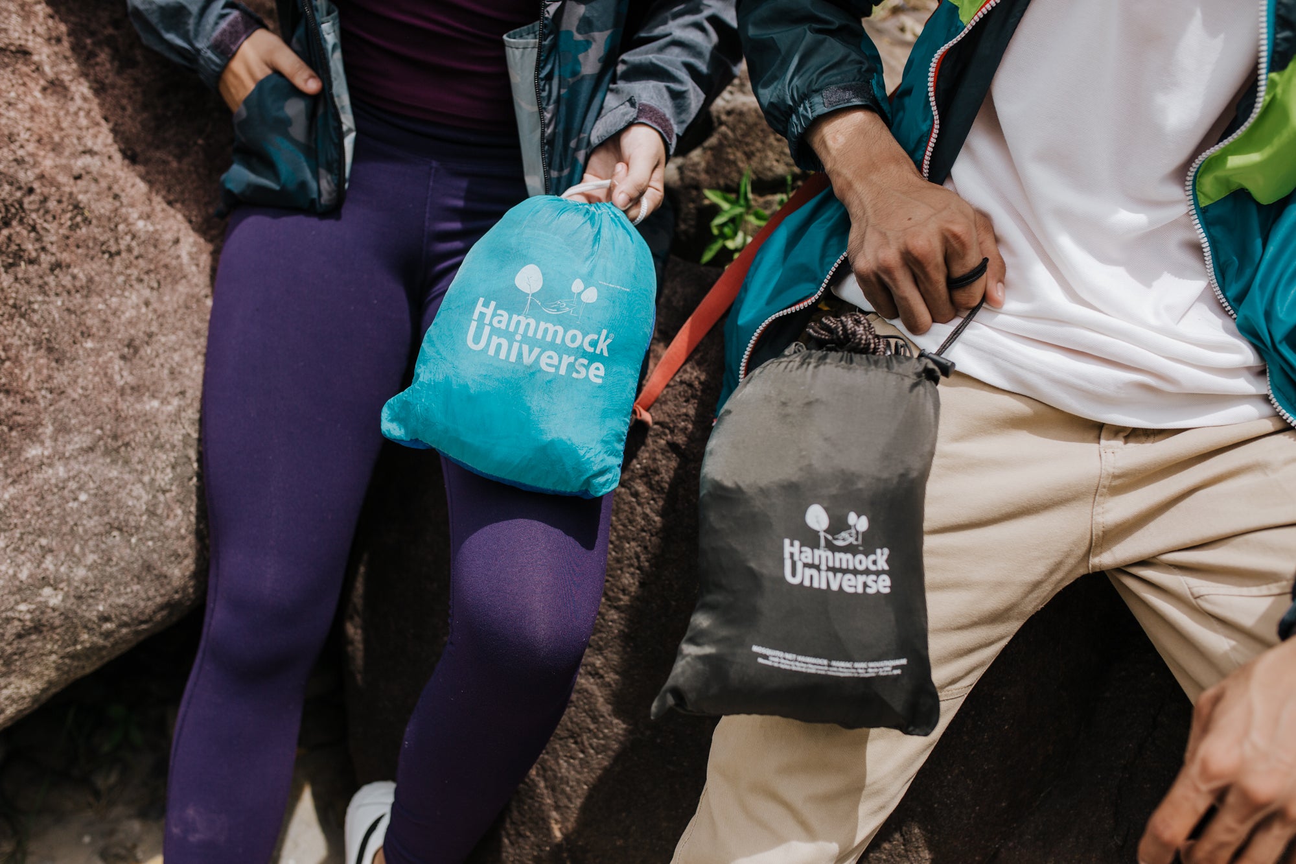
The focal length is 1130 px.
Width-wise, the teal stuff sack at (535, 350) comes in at 15.9 cm.
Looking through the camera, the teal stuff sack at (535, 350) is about 83.6 cm away.
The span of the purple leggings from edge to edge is 33.6 cm.
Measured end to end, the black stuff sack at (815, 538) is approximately 27.4 cm.
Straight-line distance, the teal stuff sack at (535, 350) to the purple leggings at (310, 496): 26.4 cm.
